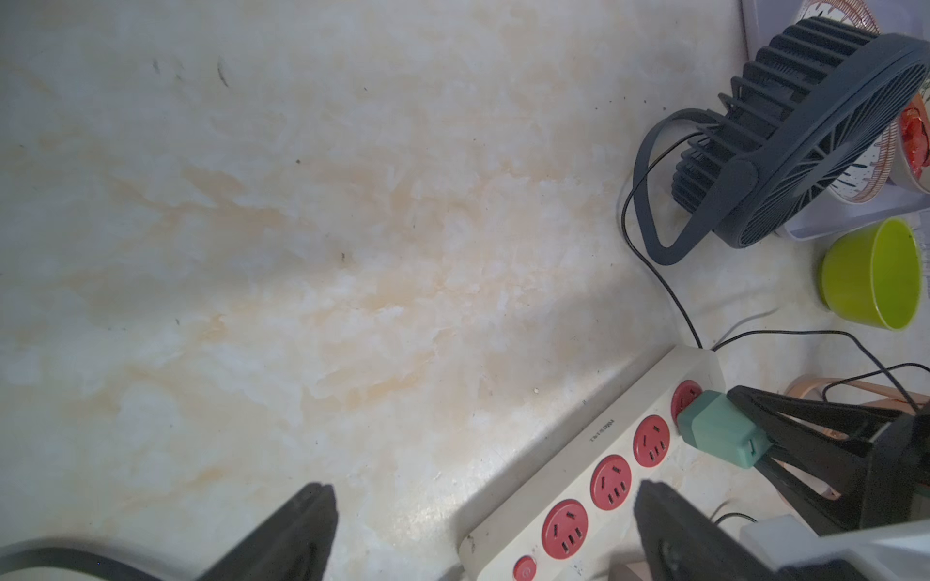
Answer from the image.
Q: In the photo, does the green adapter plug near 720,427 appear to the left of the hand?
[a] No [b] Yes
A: a
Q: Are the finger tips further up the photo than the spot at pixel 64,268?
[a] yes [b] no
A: b
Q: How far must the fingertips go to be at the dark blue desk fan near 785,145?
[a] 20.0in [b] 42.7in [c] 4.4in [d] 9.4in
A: d
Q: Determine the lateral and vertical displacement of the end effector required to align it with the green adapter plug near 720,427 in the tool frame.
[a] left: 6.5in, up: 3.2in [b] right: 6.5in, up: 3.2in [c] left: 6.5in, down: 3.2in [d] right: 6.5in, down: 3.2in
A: d
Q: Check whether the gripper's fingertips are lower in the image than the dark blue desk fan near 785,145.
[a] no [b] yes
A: b
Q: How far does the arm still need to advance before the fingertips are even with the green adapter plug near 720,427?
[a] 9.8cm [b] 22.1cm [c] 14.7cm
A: a
